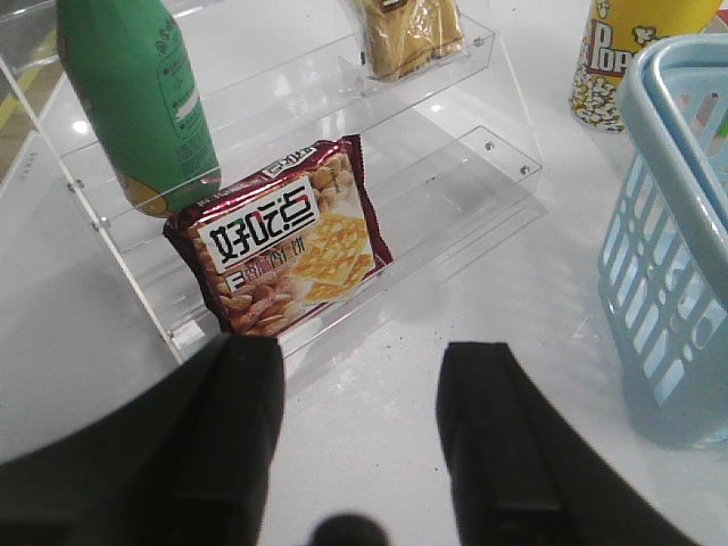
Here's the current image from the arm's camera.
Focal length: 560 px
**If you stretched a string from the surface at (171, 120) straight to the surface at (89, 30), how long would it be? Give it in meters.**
0.062 metres

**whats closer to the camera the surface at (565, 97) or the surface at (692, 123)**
the surface at (692, 123)

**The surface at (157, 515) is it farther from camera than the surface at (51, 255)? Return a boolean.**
false

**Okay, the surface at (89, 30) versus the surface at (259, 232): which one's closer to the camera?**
the surface at (89, 30)

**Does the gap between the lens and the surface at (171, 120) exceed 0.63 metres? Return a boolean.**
false

